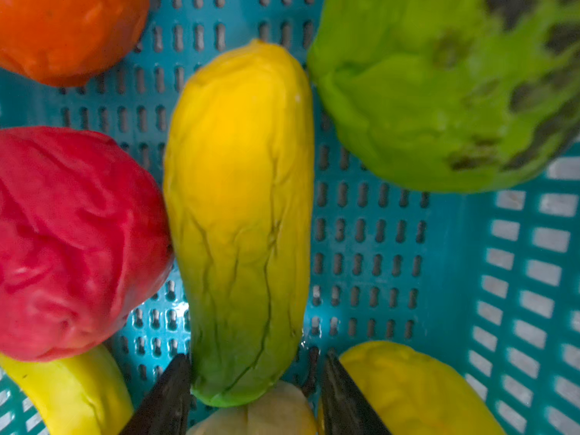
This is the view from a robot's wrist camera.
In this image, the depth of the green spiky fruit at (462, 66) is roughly 5.0cm.
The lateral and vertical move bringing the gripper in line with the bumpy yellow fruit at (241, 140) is 0.4cm left and 7.4cm up.
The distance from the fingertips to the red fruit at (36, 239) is 7.7cm.
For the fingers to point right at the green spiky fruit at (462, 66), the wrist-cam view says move up.
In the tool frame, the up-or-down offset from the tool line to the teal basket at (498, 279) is 2.2cm up.
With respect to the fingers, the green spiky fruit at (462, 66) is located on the right.
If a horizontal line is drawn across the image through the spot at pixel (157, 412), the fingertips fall above it.
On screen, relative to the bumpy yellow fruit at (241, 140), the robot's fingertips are lower.
